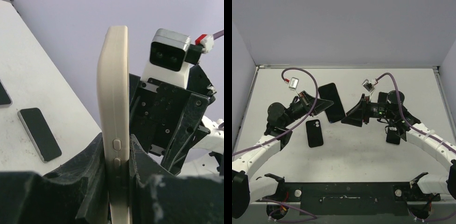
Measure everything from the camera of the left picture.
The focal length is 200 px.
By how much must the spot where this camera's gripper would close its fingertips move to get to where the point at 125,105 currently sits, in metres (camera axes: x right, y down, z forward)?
(0.000, -0.021, -0.070)

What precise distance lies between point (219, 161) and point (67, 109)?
19.43 inches

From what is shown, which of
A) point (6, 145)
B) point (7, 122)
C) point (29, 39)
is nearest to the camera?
point (6, 145)

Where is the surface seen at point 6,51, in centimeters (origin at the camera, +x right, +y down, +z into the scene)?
(-29.9, -17.3, 59.5)

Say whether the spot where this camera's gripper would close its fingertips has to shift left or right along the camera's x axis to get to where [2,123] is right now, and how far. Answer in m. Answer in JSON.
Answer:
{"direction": "left", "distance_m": 0.244}

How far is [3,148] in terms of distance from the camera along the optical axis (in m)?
0.425

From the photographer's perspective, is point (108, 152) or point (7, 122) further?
point (7, 122)

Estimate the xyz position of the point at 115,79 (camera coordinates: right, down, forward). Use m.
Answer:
(0.001, -0.012, 0.075)

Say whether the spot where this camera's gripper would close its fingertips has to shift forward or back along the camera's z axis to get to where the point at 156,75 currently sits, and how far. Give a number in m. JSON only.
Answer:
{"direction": "forward", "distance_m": 0.110}

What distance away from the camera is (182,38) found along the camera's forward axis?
22.3cm

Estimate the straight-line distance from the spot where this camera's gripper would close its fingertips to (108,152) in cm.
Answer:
5.9

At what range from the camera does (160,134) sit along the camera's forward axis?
260mm

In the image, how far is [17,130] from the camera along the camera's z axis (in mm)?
478

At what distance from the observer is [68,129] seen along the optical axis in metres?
0.646

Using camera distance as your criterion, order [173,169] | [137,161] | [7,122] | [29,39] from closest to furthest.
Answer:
[137,161] < [173,169] < [7,122] < [29,39]

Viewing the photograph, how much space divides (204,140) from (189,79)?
150 millimetres

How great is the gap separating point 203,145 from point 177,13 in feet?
1.676

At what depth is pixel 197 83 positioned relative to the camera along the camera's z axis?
30.1 cm

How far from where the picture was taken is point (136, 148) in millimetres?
107

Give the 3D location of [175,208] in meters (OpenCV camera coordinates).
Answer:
(0.010, 0.015, 0.030)

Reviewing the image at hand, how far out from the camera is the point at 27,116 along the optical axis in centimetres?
51.8

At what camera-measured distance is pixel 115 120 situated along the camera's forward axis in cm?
8.0

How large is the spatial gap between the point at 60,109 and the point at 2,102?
211 millimetres

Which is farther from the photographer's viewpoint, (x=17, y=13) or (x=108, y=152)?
(x=17, y=13)

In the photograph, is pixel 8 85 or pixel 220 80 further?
pixel 220 80

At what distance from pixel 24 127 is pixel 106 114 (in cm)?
47.3

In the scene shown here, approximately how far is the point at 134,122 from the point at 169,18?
585mm
